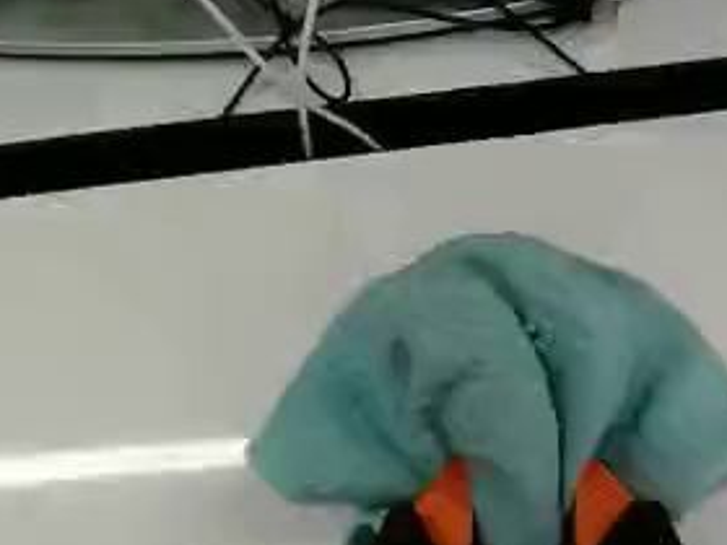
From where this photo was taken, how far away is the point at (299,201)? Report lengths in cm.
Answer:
29.0 centimetres.
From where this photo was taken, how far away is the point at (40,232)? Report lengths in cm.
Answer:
30.9 centimetres.
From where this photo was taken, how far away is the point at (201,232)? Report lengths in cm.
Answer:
29.1 centimetres.
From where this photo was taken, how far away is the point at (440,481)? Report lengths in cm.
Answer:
13.6 centimetres.
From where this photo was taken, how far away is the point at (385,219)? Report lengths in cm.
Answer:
27.4 centimetres.
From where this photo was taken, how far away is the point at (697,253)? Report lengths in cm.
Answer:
23.1 centimetres.
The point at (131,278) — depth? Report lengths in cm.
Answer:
28.5 centimetres.
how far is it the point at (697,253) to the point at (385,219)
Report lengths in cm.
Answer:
13.0 centimetres.
